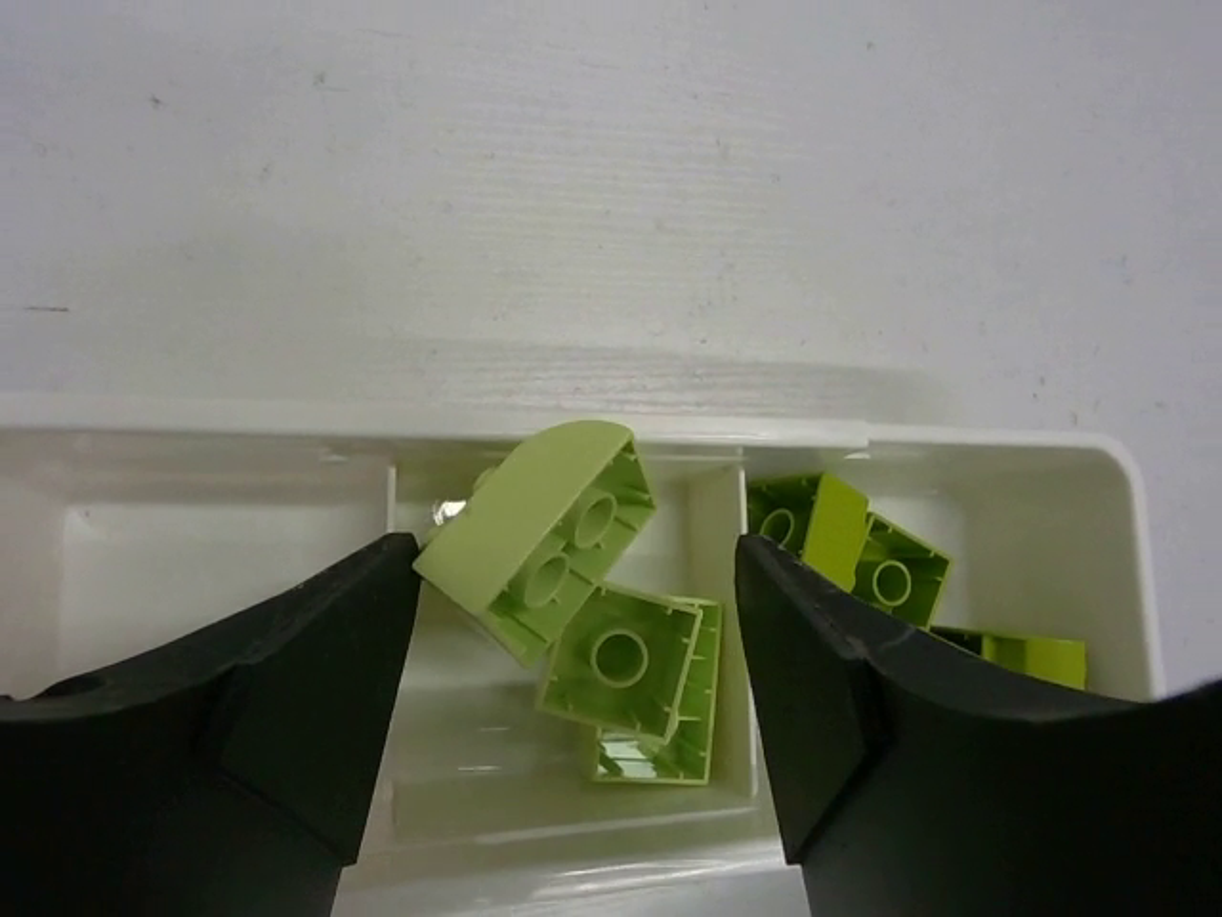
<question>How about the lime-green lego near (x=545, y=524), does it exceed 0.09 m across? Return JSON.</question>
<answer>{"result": false}</answer>
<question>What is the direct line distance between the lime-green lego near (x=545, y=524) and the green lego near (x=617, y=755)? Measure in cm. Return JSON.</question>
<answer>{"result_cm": 8.2}</answer>
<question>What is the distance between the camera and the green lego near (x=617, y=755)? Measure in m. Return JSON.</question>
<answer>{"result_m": 0.186}</answer>
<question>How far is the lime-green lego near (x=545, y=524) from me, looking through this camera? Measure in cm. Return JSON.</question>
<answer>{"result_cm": 13.4}</answer>
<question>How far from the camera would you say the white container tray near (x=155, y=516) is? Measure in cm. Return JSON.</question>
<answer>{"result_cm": 18.9}</answer>
